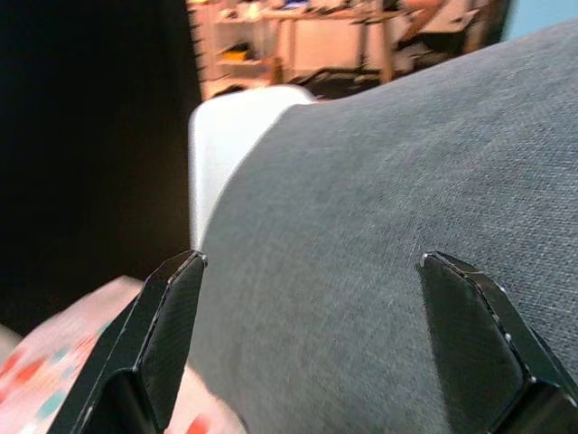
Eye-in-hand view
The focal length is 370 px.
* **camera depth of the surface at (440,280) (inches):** 3.8
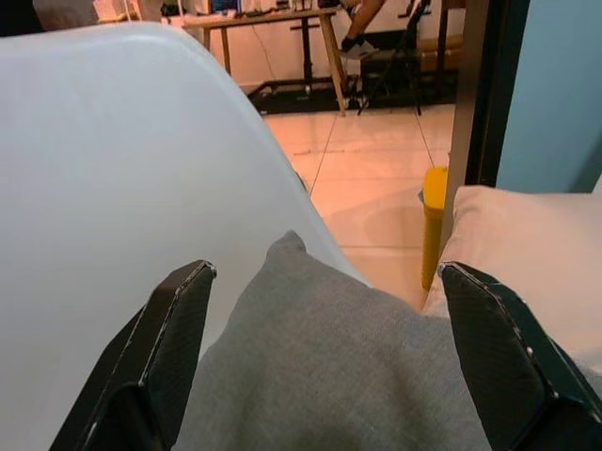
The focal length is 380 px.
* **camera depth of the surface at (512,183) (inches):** 23.8
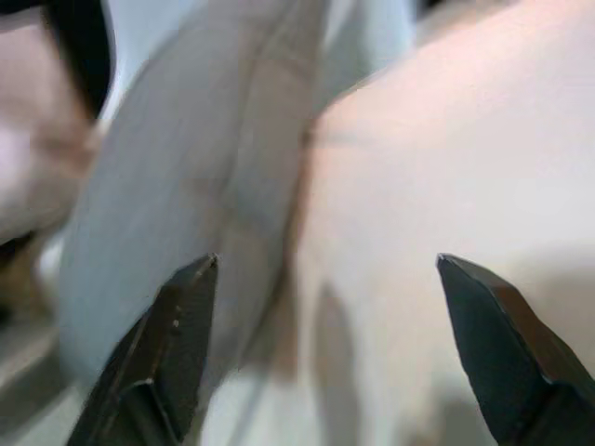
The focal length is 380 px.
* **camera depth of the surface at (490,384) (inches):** 3.3
